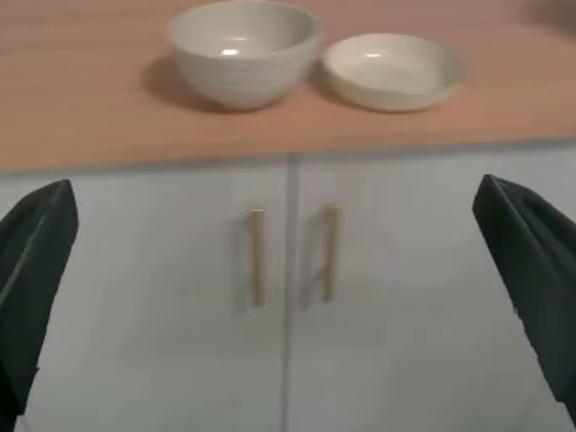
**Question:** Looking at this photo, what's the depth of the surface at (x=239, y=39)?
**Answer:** around 558 mm

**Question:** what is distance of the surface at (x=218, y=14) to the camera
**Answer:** around 543 mm

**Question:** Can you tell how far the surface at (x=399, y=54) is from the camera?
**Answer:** around 594 mm

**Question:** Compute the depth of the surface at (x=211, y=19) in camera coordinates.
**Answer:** around 541 mm

